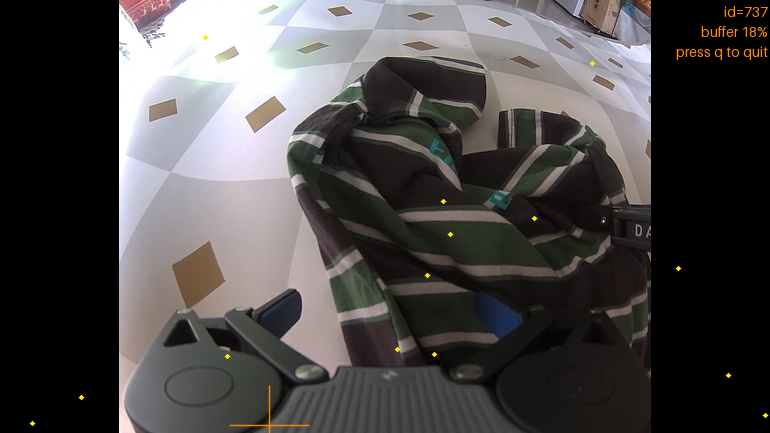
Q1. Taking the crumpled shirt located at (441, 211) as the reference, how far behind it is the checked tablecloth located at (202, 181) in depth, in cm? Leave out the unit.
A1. 6.7

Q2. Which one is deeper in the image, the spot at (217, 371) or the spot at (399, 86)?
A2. spot at (399, 86)

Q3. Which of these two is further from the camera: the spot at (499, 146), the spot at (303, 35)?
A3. spot at (303, 35)

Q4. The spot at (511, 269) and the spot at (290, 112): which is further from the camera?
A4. spot at (290, 112)

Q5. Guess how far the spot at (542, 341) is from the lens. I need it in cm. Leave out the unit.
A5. 7.2

